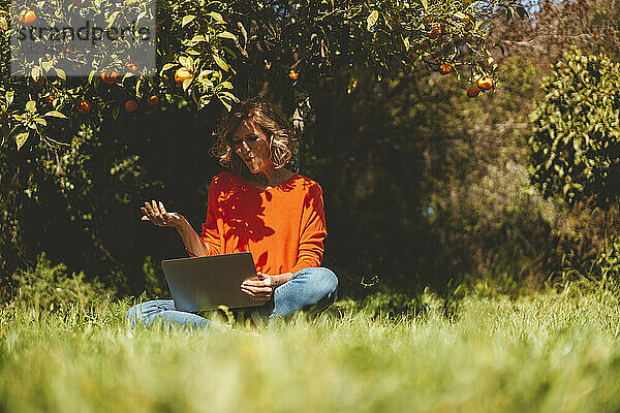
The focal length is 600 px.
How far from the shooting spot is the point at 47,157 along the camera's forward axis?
11.3 feet

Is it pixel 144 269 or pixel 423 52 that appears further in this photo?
pixel 144 269

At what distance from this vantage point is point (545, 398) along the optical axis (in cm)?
125

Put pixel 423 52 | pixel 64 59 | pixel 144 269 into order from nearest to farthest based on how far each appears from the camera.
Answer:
1. pixel 64 59
2. pixel 423 52
3. pixel 144 269

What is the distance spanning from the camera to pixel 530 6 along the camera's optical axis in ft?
13.0

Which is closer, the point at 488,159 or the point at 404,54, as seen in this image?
the point at 404,54

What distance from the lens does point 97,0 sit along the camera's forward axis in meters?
2.11

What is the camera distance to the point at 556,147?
3779 millimetres

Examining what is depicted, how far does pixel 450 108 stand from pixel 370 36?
83.2 inches

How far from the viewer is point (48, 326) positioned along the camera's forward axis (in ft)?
7.32

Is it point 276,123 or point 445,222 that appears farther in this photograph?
point 445,222

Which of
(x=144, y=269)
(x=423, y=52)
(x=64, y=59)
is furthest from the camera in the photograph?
(x=144, y=269)

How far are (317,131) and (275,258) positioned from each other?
1.90 metres

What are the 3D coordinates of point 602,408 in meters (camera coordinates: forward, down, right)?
(1.25, 0.42, 0.61)

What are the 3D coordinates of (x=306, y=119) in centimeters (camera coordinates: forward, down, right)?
(319, -46, -2)

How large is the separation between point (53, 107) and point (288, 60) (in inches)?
43.5

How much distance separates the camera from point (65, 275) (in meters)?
3.61

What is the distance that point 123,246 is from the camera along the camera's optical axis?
3.77m

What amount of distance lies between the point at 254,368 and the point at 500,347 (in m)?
0.70

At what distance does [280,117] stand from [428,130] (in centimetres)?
205

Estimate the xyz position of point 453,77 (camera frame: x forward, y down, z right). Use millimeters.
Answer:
(4180, -893, 994)

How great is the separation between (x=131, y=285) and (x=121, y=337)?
78.4 inches

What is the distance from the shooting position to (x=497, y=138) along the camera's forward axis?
4203 mm
